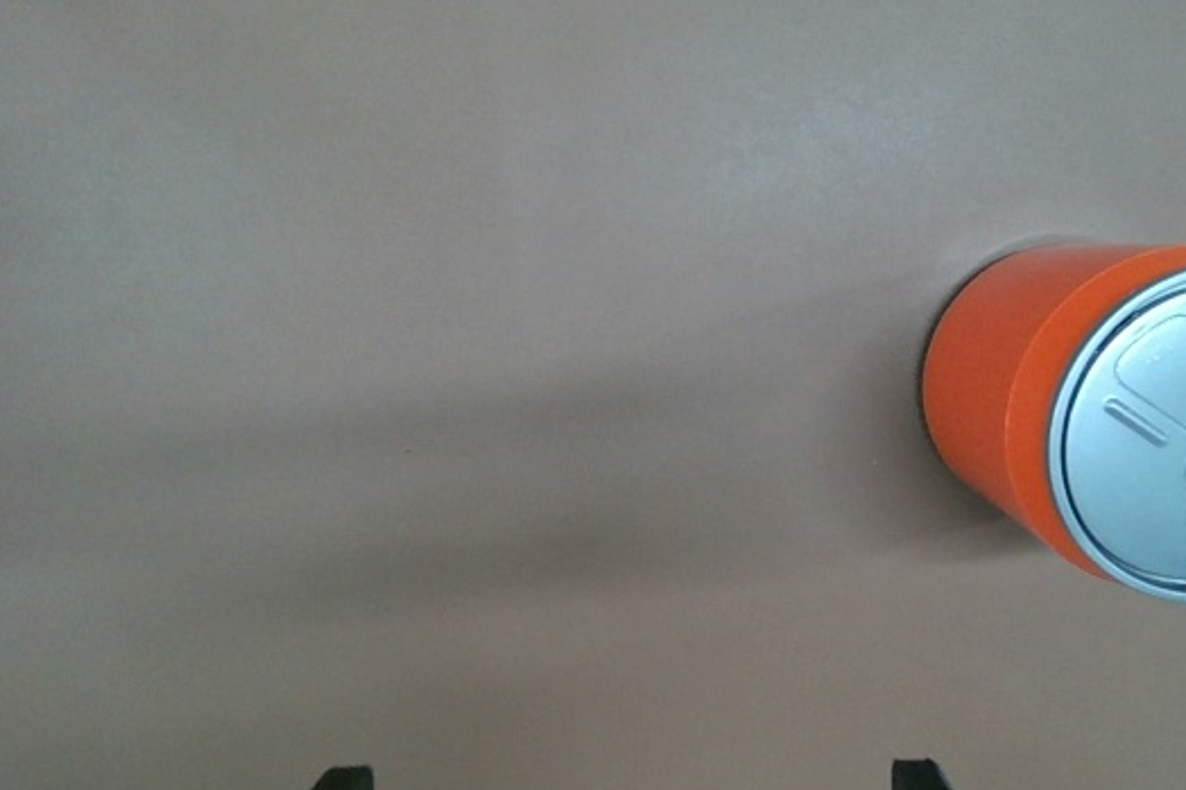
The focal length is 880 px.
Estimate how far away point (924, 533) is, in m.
0.63
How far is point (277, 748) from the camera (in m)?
0.67
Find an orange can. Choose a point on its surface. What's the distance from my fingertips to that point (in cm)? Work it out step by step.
Where the fingertips would meet: pixel (636, 775), depth ~ 16.4 cm
Orange can: pixel (1173, 408), depth ~ 40.0 cm
Ahead = object depth - fingertip depth = 40.0 - 16.4 = 23.6 cm
Right of the fingertips ~ 23.1 cm
Down from the fingertips ~ -8.2 cm
Straight-line distance = sqrt(ahead**2 + right**2 + down**2) = sqrt(23.6**2 + 23.1**2 + (-8.2)**2) = 34.0 cm
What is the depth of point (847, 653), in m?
0.65
